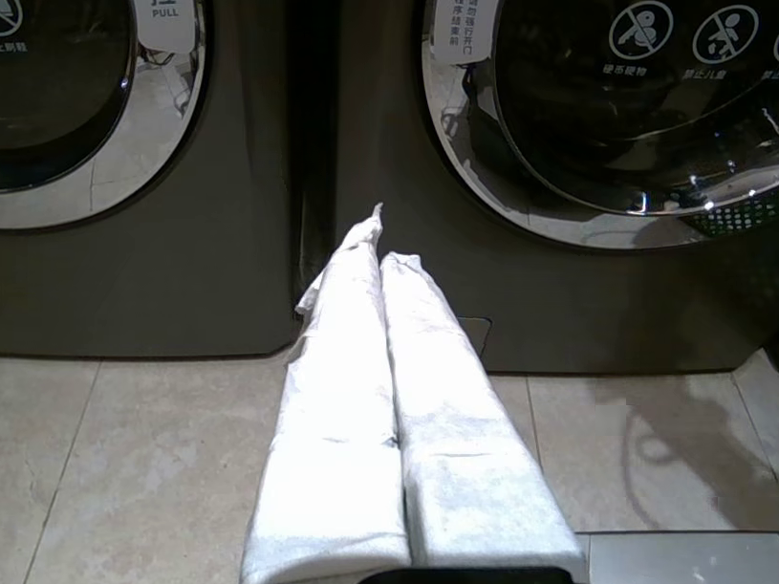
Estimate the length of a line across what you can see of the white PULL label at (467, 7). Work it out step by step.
True span ≈ 5.4 cm
Opposite edges: (435, 1), (495, 13)
Span in the image = sqrt((495 - 435)^2 + (13 - 1)^2) = 61 px
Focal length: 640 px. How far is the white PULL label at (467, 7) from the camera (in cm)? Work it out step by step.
Depth = focal length * true span / span in the image = 640 * 5.4 / 61 = 56.7 cm
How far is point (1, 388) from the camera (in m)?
0.97
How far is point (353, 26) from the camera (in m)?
0.59
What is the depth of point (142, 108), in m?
0.64
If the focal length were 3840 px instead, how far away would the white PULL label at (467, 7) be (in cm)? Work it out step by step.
Depth = focal length * true span / span in the image = 3840 * 5.4 / 61 = 339.9 cm
